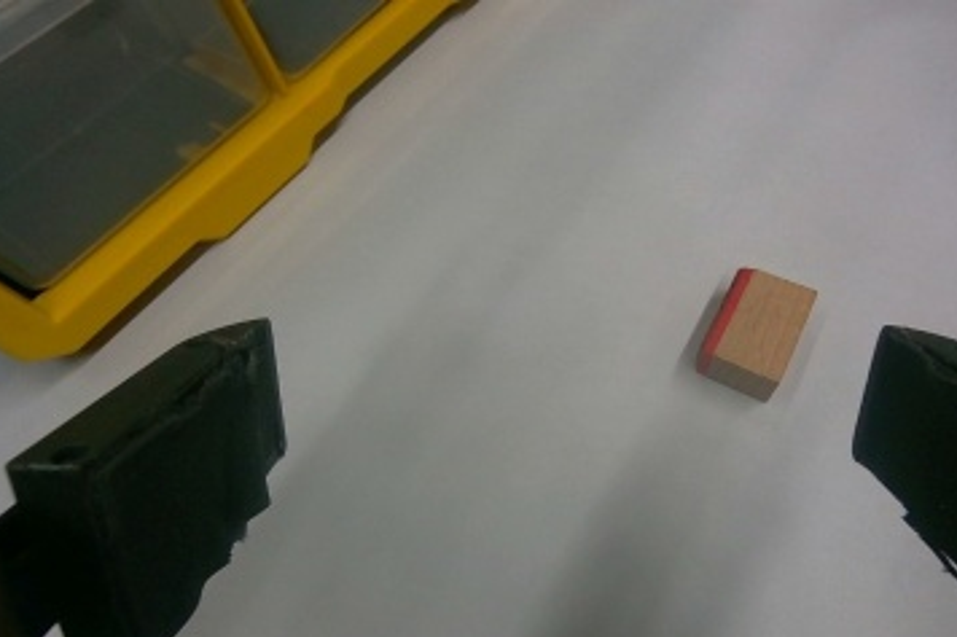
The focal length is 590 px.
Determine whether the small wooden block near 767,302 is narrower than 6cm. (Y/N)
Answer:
Y
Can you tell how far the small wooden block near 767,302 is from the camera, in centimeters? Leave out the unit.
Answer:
18.0
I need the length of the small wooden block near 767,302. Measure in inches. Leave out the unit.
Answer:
1.5
